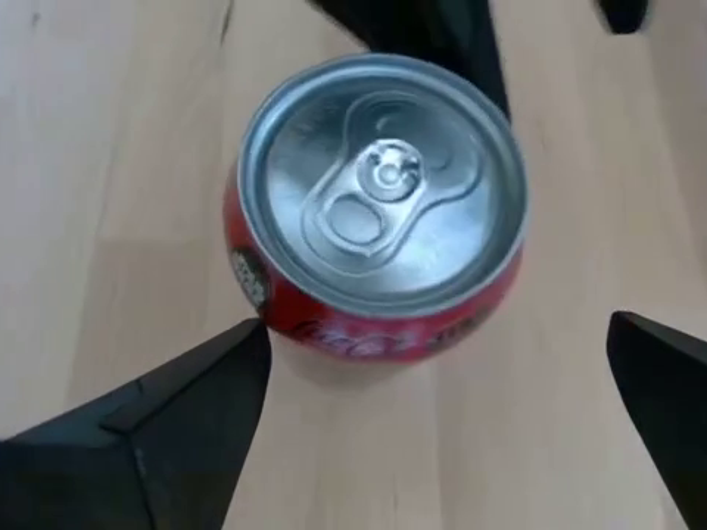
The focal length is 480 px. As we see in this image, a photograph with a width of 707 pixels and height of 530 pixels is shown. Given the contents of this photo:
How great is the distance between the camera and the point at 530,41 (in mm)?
260

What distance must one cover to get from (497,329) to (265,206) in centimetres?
13.4

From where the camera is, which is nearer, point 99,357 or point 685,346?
point 685,346

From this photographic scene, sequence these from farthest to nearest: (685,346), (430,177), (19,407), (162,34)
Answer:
1. (162,34)
2. (19,407)
3. (430,177)
4. (685,346)

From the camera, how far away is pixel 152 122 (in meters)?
0.224

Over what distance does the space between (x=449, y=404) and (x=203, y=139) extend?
0.158 meters

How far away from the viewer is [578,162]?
235 millimetres

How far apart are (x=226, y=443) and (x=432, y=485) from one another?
0.391 ft

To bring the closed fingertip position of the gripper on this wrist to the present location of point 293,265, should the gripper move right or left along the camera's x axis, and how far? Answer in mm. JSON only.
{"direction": "left", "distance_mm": 32}

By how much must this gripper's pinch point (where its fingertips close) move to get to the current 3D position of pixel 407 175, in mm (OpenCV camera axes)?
(-8, -38, -4)

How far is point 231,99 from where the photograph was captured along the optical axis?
231mm

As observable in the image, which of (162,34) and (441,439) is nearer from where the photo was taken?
(441,439)

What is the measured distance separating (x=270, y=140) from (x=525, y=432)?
15.3 cm

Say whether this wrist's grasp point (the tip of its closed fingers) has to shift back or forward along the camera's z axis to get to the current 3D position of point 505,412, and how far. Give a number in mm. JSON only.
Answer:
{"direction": "forward", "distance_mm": 83}

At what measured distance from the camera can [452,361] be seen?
19.7 centimetres

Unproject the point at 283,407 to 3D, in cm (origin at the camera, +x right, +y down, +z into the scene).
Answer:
(-2.6, 5.4, 18.6)

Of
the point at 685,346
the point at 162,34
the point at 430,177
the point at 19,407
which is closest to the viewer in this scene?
the point at 685,346

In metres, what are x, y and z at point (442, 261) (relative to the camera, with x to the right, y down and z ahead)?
(0.019, -0.001, 0.099)

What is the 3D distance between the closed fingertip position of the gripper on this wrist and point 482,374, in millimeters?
98

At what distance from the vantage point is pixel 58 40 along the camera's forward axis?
0.769 feet

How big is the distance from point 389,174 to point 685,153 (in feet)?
0.738

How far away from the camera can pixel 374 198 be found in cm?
10.2

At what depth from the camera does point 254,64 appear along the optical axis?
23.9 cm

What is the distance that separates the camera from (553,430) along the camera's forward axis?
0.190 m

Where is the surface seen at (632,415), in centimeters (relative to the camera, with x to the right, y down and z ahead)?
(5.7, 3.1, 9.2)

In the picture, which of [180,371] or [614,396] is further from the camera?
[614,396]

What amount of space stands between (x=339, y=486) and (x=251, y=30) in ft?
0.711
